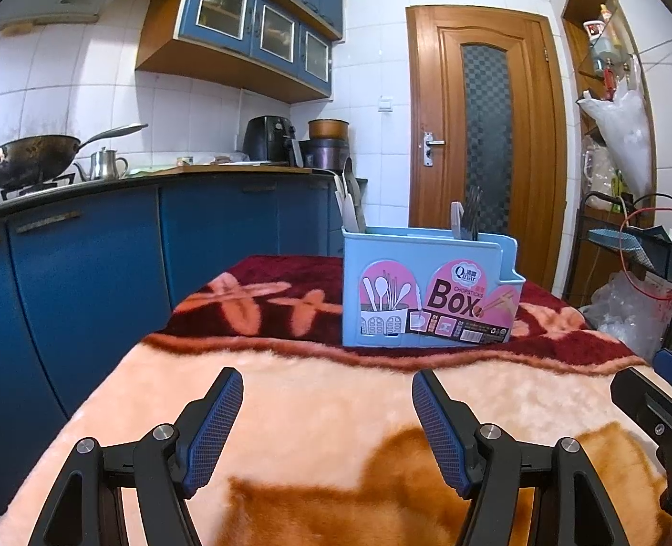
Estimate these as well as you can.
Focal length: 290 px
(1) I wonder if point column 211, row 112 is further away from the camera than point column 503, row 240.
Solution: Yes.
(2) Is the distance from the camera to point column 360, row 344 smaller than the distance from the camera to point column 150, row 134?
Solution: Yes.
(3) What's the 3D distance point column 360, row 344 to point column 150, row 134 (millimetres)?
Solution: 1213 mm.
